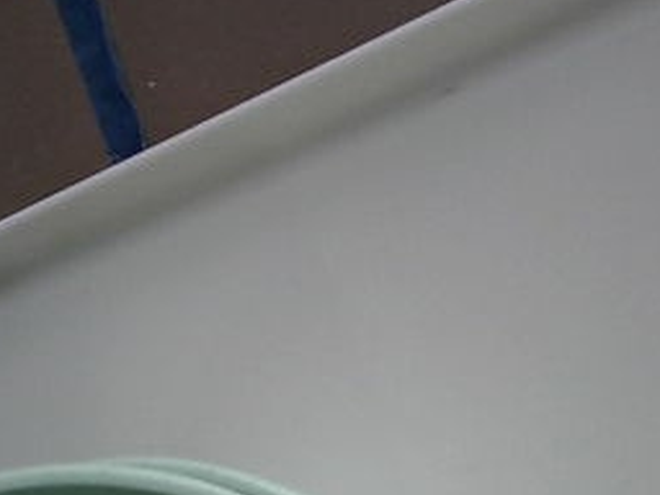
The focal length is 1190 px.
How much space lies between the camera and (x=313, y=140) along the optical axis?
9.92 inches

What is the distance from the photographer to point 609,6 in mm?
235

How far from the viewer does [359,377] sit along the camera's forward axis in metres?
0.243

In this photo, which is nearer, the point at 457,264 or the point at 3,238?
the point at 457,264

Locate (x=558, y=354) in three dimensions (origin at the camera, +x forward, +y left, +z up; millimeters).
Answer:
(231, -44, -21)

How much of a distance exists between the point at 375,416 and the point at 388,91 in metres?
0.066

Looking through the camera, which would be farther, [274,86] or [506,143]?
[274,86]

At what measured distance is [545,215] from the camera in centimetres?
23.5

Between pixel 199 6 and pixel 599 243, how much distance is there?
4.04 inches

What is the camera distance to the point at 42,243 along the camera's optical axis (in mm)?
269

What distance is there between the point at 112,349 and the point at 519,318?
0.091 m

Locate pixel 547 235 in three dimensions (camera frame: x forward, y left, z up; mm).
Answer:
(234, -42, 2)

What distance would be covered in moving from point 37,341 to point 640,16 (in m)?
0.146

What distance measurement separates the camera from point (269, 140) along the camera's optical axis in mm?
253

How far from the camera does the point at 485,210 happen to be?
0.239 m

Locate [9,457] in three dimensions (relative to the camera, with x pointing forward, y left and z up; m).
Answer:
(0.269, 0.074, -0.048)

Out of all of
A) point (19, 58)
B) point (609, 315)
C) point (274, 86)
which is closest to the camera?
point (609, 315)

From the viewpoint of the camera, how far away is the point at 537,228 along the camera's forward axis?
235mm

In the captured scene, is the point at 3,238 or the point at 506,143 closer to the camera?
the point at 506,143

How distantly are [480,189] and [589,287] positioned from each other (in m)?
0.029

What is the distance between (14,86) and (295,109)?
74 millimetres

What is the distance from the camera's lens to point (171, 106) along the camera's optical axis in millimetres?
268

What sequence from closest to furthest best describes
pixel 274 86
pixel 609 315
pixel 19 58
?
pixel 609 315, pixel 274 86, pixel 19 58
